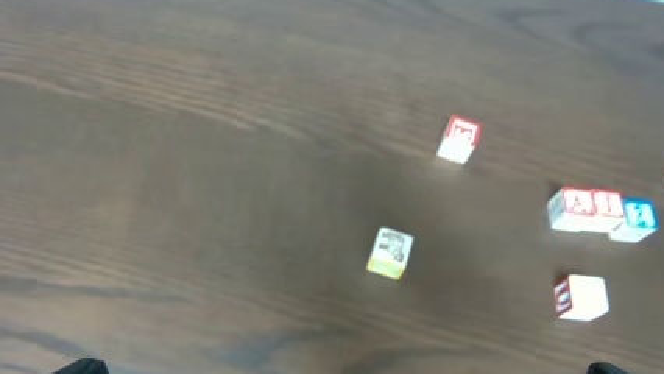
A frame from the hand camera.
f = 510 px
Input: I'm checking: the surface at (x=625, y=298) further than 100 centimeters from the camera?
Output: No
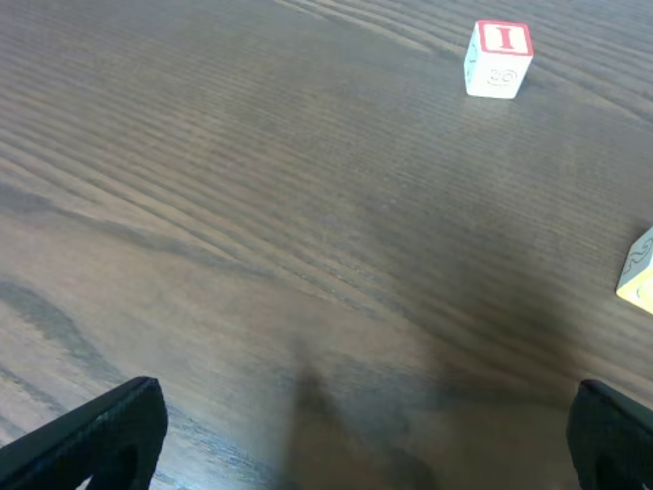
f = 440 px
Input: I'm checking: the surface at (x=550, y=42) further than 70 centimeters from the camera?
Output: No
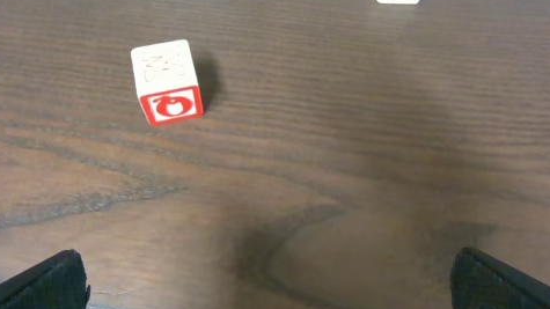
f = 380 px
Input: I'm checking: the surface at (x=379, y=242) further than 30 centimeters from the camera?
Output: No
